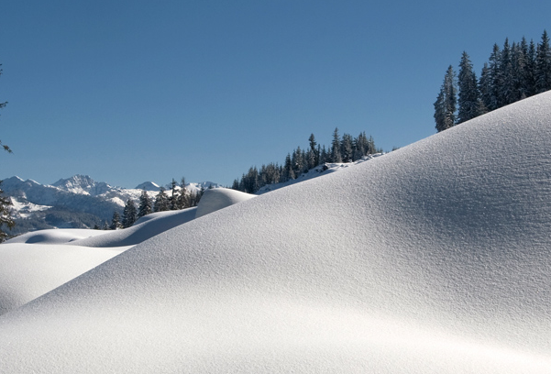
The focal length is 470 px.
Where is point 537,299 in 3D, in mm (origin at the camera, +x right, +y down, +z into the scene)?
(3890, 1668, 7025)

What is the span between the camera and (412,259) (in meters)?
8.59

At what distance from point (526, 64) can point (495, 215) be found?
67.6 m

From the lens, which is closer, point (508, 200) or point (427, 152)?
point (508, 200)

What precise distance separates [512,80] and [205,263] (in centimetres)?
6970

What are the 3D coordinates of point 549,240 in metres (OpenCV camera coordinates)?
(4.67, 0.92, 8.07)

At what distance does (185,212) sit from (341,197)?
2867 cm

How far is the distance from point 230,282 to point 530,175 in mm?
6570

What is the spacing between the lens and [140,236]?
30.3m

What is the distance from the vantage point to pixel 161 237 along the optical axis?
37.7 ft

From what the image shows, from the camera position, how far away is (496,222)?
8.91 meters

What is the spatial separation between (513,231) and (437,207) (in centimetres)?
167

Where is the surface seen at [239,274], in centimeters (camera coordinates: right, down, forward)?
(-64, 156, 843)

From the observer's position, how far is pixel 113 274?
9292 millimetres

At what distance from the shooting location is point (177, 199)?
78.7 metres

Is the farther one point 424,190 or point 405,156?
point 405,156

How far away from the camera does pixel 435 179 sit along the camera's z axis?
36.0ft

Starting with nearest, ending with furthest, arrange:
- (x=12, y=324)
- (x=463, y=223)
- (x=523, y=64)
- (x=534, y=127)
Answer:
(x=12, y=324)
(x=463, y=223)
(x=534, y=127)
(x=523, y=64)

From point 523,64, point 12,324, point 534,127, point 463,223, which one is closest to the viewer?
point 12,324

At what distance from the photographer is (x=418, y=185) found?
10957 millimetres

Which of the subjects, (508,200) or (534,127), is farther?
(534,127)

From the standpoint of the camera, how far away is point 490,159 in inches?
434

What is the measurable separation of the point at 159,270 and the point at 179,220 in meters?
27.7
